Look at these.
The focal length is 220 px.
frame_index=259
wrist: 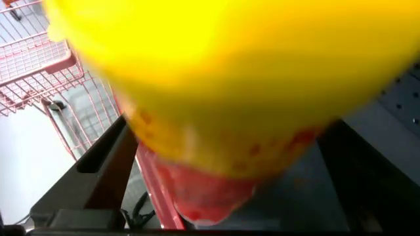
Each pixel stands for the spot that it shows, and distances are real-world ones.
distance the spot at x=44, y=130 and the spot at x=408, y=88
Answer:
157 cm
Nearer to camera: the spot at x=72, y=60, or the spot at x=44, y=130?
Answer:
The spot at x=72, y=60
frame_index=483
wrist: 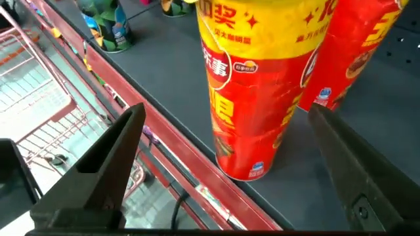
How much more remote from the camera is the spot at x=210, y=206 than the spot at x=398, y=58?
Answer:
32 cm
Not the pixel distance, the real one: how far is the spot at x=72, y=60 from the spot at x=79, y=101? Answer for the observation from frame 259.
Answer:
85 cm
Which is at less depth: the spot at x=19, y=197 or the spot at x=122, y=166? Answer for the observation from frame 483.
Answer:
The spot at x=122, y=166
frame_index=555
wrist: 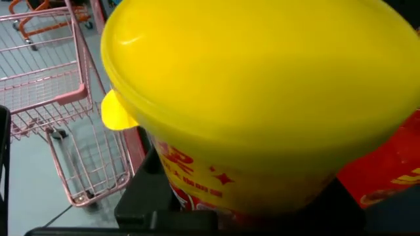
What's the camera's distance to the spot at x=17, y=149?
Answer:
130 cm
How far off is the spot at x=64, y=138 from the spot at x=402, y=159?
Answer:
154 cm
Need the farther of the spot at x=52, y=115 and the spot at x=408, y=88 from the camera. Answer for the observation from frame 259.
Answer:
The spot at x=52, y=115
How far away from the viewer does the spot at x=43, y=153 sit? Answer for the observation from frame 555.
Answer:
127 cm
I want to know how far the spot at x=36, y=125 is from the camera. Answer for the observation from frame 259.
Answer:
128 cm
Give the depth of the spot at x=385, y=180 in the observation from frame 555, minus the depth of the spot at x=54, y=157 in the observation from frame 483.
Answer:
-114 cm
